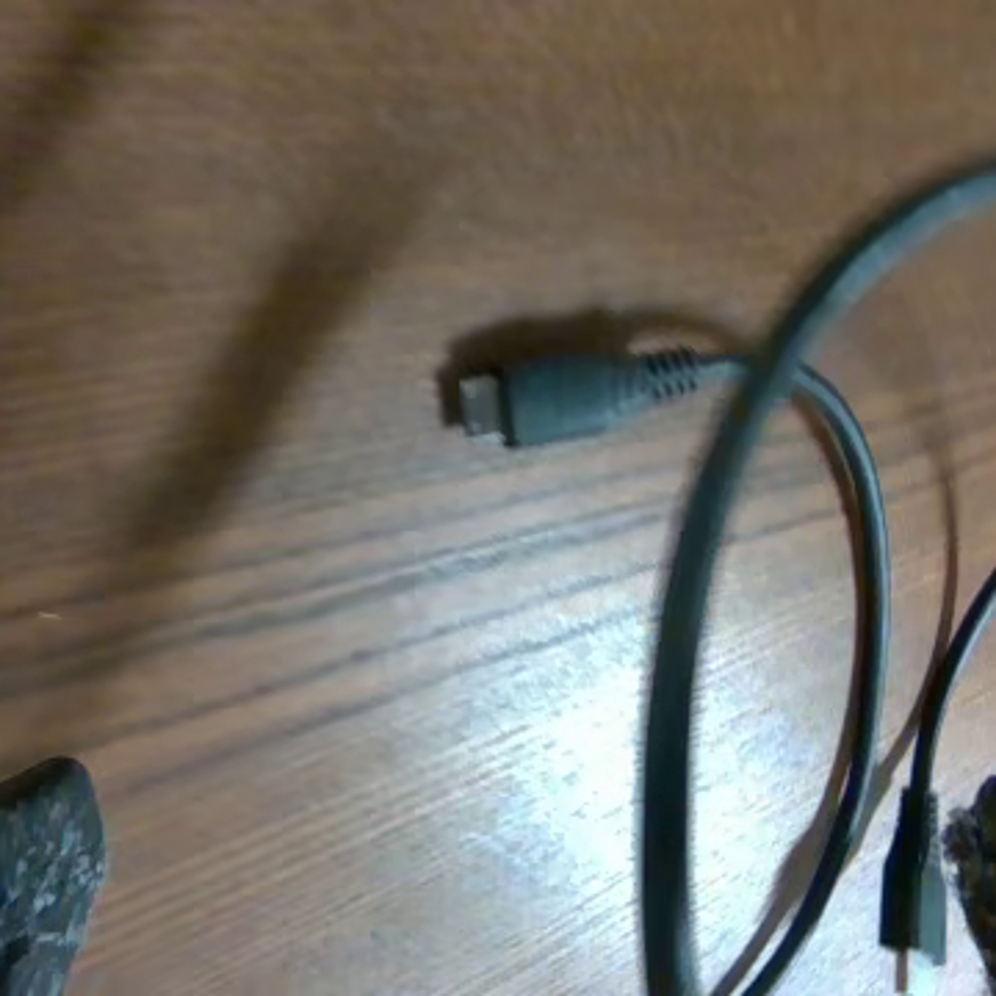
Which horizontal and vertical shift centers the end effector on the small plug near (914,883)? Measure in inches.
right: 4 in, then down: 5 in
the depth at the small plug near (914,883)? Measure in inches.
about 10 in
